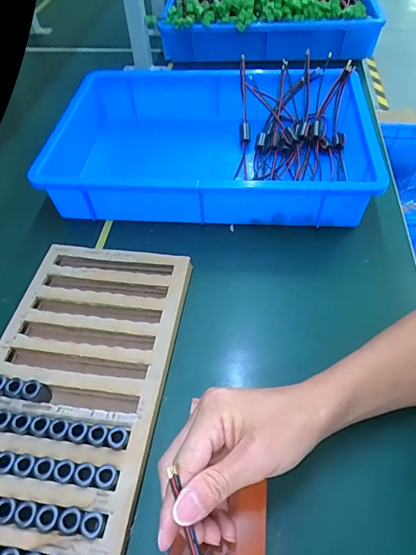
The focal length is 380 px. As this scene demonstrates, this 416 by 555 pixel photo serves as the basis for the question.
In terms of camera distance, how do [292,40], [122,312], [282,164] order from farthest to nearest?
1. [292,40]
2. [282,164]
3. [122,312]

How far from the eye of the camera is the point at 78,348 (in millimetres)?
382

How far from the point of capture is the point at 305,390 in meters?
0.290

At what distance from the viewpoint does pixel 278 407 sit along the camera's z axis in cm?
27.4

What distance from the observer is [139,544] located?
30.6cm

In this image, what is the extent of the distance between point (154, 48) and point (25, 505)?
763 mm

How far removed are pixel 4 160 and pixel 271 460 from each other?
0.656 metres

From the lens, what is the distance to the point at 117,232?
1.665 feet

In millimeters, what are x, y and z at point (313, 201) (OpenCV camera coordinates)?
(122, -88, 446)

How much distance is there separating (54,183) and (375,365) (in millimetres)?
398

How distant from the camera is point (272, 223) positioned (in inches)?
19.37

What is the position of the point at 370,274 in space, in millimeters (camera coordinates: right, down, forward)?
(195, -4, 461)

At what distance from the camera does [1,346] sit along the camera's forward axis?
385 mm

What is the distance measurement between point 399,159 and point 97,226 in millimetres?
926

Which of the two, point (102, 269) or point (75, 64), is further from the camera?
point (75, 64)

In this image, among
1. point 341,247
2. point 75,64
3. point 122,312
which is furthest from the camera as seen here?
point 75,64

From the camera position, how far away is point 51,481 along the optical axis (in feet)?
1.011

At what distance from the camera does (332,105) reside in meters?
0.574

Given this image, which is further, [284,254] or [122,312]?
[284,254]

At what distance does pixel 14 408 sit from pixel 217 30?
0.644 meters

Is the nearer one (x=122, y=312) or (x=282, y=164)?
(x=122, y=312)

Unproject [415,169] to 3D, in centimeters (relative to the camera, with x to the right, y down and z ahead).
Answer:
(59.8, -31.1, 110.4)

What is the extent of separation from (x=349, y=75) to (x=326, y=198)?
0.214m
